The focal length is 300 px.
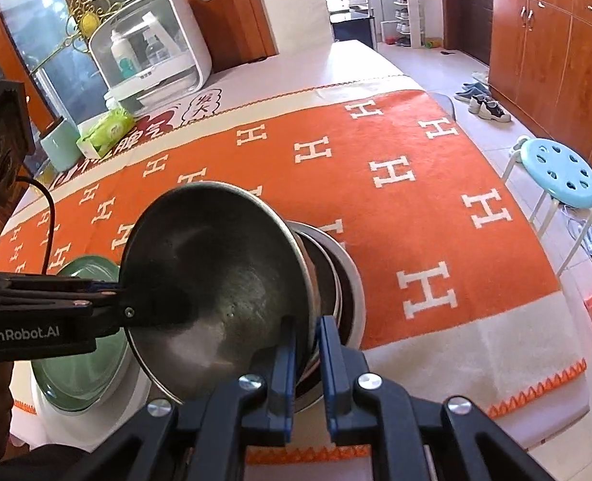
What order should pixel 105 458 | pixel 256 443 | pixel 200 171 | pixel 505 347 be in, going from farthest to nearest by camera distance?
pixel 200 171 → pixel 505 347 → pixel 256 443 → pixel 105 458

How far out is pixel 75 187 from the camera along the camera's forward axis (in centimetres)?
51.6

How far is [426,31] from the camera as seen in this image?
2342 mm

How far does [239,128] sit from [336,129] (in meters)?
0.162

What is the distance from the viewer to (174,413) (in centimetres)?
6.4

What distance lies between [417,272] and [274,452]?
0.182 m

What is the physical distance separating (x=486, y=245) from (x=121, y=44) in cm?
83.8

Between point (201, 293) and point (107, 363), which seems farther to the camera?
point (107, 363)

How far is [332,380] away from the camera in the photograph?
8.1 cm

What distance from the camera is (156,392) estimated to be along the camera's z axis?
20.8 cm

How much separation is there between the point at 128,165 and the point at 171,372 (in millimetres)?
480

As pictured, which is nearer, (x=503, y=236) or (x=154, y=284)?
(x=154, y=284)

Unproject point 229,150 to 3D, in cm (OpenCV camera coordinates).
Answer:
(-9.9, -13.2, 41.1)

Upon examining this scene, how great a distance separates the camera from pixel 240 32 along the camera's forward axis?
2.088 ft

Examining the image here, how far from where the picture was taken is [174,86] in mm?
612

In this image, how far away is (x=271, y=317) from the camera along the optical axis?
143 millimetres

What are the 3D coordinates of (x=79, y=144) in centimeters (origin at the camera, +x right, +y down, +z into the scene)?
(-52.8, -23.7, 54.6)

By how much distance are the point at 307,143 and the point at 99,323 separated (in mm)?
336

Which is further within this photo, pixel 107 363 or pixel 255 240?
pixel 107 363

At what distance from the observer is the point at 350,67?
0.526 metres

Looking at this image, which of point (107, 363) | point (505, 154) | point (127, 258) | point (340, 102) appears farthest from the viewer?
point (505, 154)

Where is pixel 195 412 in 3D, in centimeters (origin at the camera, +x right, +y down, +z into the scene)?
(-2.9, 4.8, 6.9)

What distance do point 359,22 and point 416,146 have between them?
2.240m
